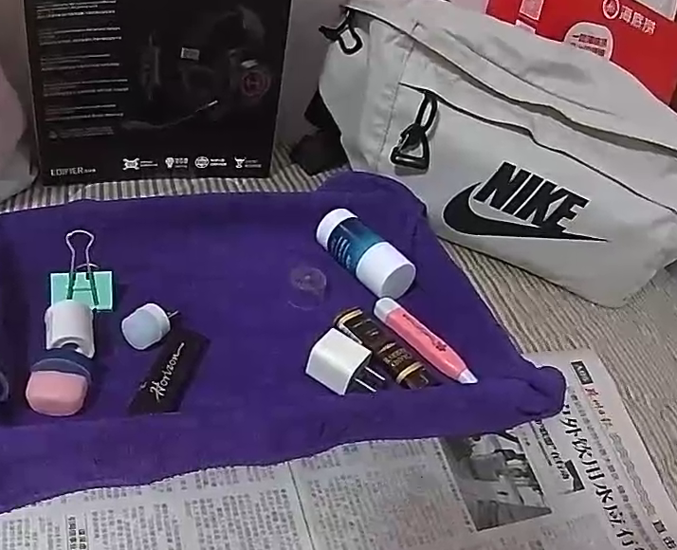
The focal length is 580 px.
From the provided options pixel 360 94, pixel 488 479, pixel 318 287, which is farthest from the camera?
pixel 360 94

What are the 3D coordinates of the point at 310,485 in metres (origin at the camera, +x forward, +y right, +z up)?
(0.301, -0.013, -0.113)

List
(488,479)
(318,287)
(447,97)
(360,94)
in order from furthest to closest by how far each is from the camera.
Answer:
1. (360,94)
2. (447,97)
3. (318,287)
4. (488,479)

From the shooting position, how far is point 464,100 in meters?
0.473

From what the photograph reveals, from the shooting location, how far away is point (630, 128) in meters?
0.464

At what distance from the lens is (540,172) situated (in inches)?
18.66

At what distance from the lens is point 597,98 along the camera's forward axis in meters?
0.480

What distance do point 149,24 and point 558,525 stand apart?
1.500ft

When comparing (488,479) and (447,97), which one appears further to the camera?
(447,97)

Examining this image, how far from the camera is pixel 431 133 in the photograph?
1.562 feet

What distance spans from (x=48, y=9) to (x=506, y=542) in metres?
0.482

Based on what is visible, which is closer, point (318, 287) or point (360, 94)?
point (318, 287)

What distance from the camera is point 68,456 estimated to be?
25.1cm

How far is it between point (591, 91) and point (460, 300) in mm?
249

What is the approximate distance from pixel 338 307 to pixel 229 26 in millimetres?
246

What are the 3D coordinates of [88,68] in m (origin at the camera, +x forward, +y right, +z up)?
(0.428, -0.187, 0.179)

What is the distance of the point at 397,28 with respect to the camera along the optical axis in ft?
1.497

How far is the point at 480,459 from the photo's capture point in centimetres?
34.6

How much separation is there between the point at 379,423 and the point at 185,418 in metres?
0.111

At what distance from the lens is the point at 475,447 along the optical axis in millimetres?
352

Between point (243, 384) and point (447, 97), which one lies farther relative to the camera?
point (447, 97)

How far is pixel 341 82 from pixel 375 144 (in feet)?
0.268

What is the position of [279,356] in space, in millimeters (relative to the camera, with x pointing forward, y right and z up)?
(365, -38, -51)
